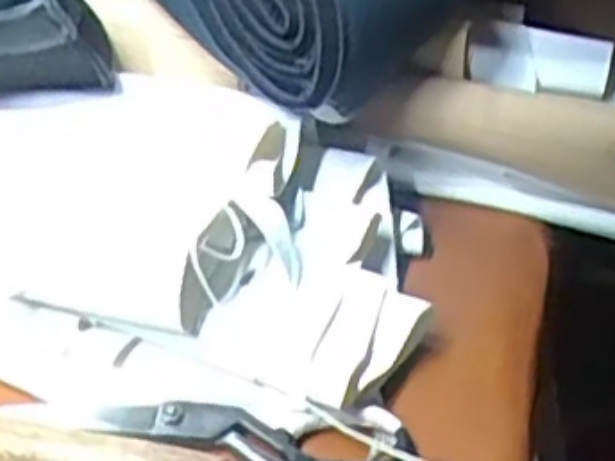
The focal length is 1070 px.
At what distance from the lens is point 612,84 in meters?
0.665

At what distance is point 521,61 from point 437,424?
0.276m

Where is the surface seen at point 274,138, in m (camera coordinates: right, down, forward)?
(-0.017, -0.047, 0.551)

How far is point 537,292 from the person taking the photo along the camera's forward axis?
583 mm

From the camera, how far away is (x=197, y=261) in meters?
0.494

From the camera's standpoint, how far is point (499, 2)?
73.7 cm

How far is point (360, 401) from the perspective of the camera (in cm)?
49.3

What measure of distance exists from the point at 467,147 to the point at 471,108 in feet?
0.095

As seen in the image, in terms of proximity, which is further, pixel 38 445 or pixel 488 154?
pixel 488 154

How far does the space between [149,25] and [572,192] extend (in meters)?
0.259

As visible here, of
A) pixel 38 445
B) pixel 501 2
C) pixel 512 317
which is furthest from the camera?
pixel 501 2

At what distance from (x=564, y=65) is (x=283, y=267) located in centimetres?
25.5

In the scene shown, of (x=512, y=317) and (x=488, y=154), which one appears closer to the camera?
(x=512, y=317)

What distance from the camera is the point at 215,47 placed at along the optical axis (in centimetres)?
55.6

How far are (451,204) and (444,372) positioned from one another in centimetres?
12.9

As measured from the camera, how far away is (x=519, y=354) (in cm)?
54.7

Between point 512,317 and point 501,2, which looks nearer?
point 512,317

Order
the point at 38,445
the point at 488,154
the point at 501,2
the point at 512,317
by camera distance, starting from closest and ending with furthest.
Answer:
the point at 38,445 < the point at 512,317 < the point at 488,154 < the point at 501,2

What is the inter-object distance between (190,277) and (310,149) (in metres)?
0.137

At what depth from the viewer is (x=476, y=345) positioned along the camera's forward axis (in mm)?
543

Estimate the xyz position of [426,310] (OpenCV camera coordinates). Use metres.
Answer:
(0.058, 0.039, 0.532)

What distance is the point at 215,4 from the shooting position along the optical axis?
55.0 cm

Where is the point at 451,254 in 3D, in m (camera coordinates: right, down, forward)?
(0.079, 0.013, 0.593)
